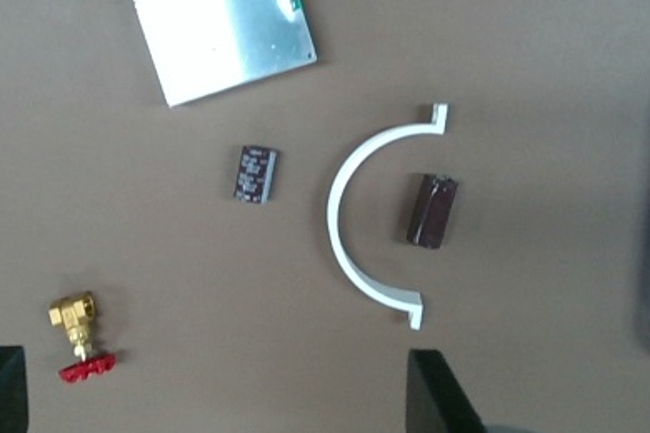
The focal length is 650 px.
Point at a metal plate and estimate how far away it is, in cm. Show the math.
Location: (224, 25)
Edges: (150, 50), (300, 1)
Span in the image = √((300 - 150)² + (50 - 1)²) = 158 px
Physical span ≈ 13.0 cm
Distance from the camera = focal length × physical span / span in the image = 650 × 13.0 / 158 = 53.5 cm
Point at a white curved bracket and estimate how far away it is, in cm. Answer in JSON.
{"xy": [397, 298], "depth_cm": 57.2}
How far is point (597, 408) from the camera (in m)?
0.595
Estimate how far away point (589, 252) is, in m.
0.577
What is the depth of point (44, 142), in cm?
58.9
